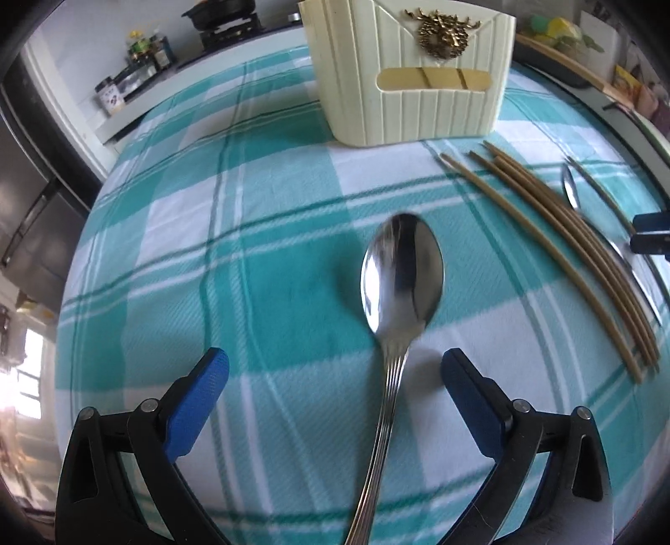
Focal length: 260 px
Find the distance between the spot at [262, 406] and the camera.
Approximately 113 mm.
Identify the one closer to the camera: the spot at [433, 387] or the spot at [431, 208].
The spot at [433, 387] is nearer the lens.
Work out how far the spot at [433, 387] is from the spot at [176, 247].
About 193 mm, straight-line.
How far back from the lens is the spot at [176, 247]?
It's roughly 171 mm from the lens.
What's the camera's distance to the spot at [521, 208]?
Estimated at 143 mm.
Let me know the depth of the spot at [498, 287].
I'd estimate 122 mm.
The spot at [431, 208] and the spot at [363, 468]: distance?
It comes to 152 mm.
